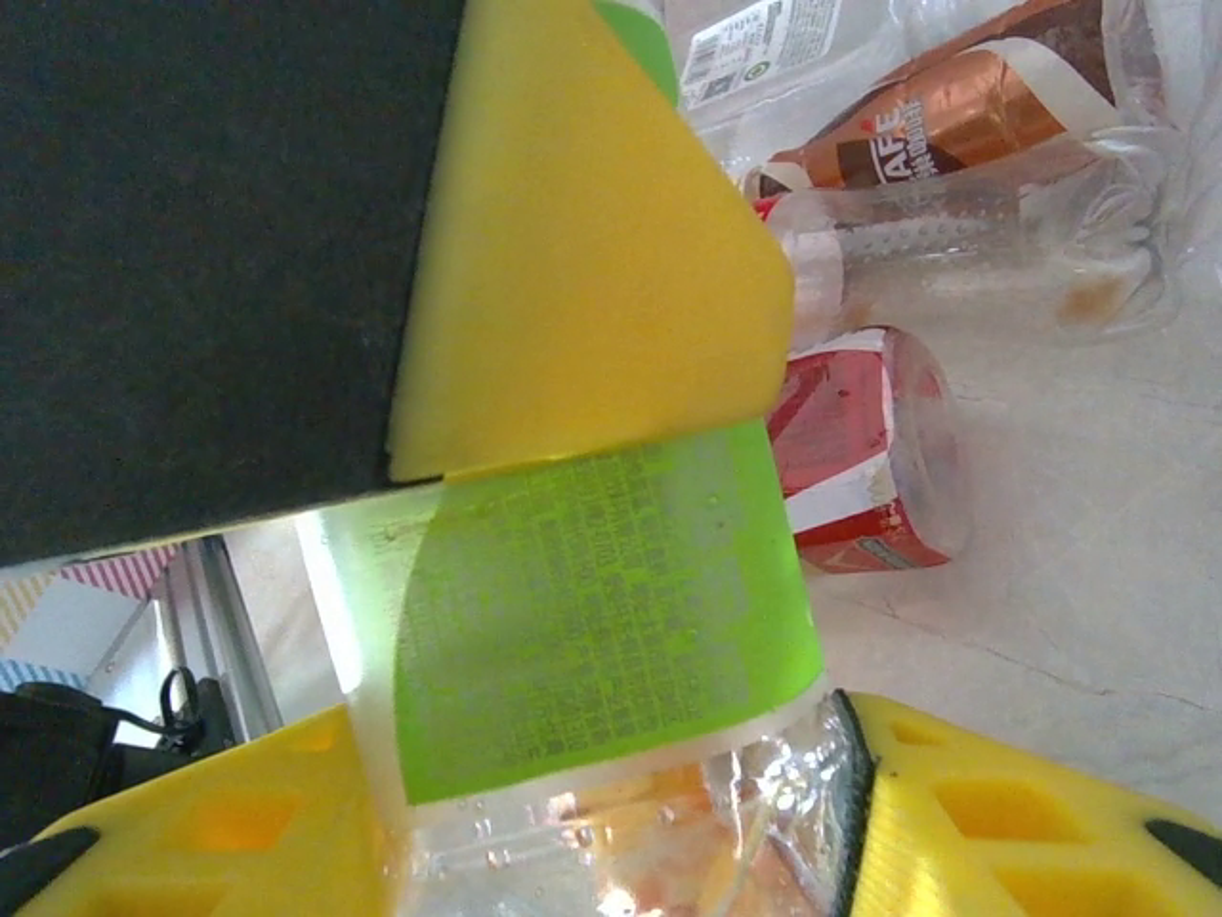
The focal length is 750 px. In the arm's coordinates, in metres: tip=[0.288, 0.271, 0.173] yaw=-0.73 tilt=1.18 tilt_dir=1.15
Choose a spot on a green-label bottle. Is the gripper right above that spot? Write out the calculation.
Green-label bottle: pixel (592, 631)
Going straight down, the gripper lands at: (614, 744)
Gap right in the picture ≈ 0.018 m (measured parallel to the ground, though from here the point appears left of the landing spot)
Gap up in the picture ≈ 0.001 m
Picture right, in the arm's axes = (cos(yaw), sin(yaw)) = (cos(-0.73), sin(-0.73)) = (0.745, -0.667)
Picture up, in the arm's axes = (-sin(yaw), cos(yaw)) = (0.667, 0.745)
Move = gap right × picture right + gap up × picture up = 0.018 × (0.745, -0.667) + 0.001 × (0.667, 0.745) = (0.014, -0.011) m
New position = tip + move = (0.288, 0.271) + (0.014, -0.011) = (0.302, 0.260) m
Length of the move = √(0.014² + (-0.011)²) = 0.018 m
Lined up (within 0.02 m)? 0.018 < 0.02, so yes
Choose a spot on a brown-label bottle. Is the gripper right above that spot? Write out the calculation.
Brown-label bottle: pixel (957, 96)
Going straight down, the gripper lands at: (614, 744)
Gap right in the picture ≈ 0.072 m
Gap up in the picture ≈ 0.213 m
Picture right, in the arm's axes = (cos(yaw), sin(yaw)) = (cos(-0.73), sin(-0.73)) = (0.745, -0.667)
Picture up, in the arm's axes = (-sin(yaw), cos(yaw)) = (0.667, 0.745)
Move = gap right × picture right + gap up × picture up = 0.072 × (0.745, -0.667) + 0.213 × (0.667, 0.745) = (0.196, 0.111) m
New position = tip + move = (0.288, 0.271) + (0.196, 0.111) = (0.484, 0.382) m
Length of the move = √(0.196² + 0.111²) = 0.225 m
Lined up (within 0.02 m)? 0.225 ≥ 0.02, so no
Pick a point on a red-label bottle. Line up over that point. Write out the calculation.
Red-label bottle: pixel (862, 461)
Going straight down, the gripper lands at: (614, 744)
Gap right in the picture ≈ 0.013 m
Gap up in the picture ≈ 0.092 m
Picture right, in the arm's axes = (cos(yaw), sin(yaw)) = (cos(-0.73), sin(-0.73)) = (0.745, -0.667)
Picture up, in the arm's axes = (-sin(yaw), cos(yaw)) = (0.667, 0.745)
Move = gap right × picture right + gap up × picture up = 0.013 × (0.745, -0.667) + 0.092 × (0.667, 0.745) = (0.071, 0.060) m
New position = tip + move = (0.288, 0.271) + (0.071, 0.060) = (0.359, 0.331) m
Length of the move = √(0.071² + 0.060²) = 0.093 m
Lined up already (within 0.02 m)? 0.093 ≥ 0.02, so no
